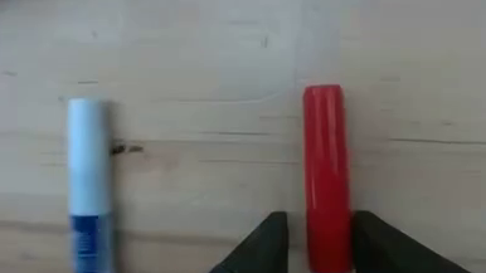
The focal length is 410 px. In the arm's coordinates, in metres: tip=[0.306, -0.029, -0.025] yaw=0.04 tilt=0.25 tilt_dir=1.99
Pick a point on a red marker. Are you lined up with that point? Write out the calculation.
Red marker: at (324, 190)
Going straight down, the gripper lands at: (320, 225)
Offset right in the image ≈ 0.000 m
Offset up in the image ≈ 0.012 m
Image right, in the arm's axes = (cos(yaw), sin(yaw)) = (cos(0.04), sin(0.04)) = (0.999, 0.040)
Image up, in the arm's axes = (-sin(yaw), cos(yaw)) = (-0.040, 0.999)
Move = offset right · image right + offset up · image up = 0.000 · (0.999, 0.040) + 0.012 · (-0.040, 0.999) = (0.000, 0.012) m
New position = tip + move = (0.306, -0.029) + (0.000, 0.012) = (0.306, -0.017) m
Length of the move = √(0.000² + 0.012²) = 0.012 m
Lined up (within 0.02 m)? 0.012 < 0.02, so yes
